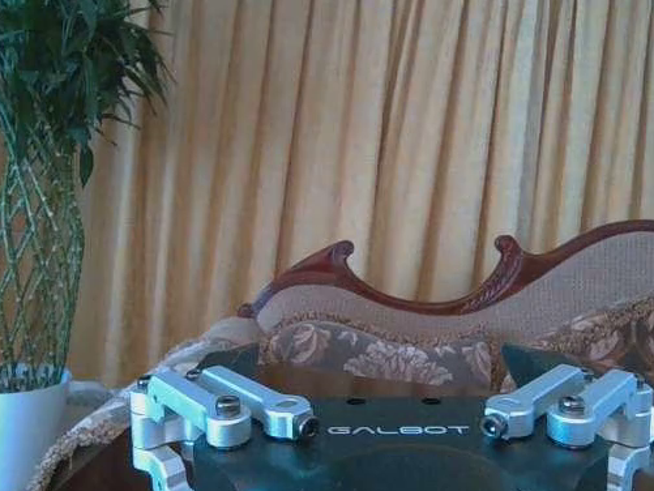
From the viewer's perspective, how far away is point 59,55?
1.604m

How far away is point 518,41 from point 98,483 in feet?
7.679

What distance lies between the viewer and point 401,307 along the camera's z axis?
175.8 cm

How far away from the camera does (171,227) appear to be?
233.5 centimetres

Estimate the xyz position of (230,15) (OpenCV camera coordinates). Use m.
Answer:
(-0.428, -1.025, 2.284)

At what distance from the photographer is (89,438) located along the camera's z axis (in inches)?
34.24

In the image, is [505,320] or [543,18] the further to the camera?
[543,18]

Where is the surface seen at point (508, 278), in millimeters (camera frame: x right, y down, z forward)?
(633, 116, 1763)

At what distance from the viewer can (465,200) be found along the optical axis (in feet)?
7.381

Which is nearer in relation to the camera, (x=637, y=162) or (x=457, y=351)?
(x=457, y=351)

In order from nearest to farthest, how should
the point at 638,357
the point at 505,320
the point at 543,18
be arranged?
the point at 638,357 < the point at 505,320 < the point at 543,18

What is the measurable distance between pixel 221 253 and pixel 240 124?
0.589m

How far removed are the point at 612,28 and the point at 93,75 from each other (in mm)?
2121

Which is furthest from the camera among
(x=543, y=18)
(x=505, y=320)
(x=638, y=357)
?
(x=543, y=18)

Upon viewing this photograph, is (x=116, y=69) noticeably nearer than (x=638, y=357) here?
No

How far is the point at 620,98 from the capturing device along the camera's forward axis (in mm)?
2211

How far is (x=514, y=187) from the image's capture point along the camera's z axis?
2.195 metres

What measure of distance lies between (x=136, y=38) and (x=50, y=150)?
1.508ft

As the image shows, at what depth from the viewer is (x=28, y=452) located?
1718mm

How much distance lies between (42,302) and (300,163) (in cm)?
114.3

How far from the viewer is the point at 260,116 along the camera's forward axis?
7.576 feet

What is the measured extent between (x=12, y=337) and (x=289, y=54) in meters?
1.556

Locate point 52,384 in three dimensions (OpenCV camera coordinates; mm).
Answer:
(-930, 473, 1804)
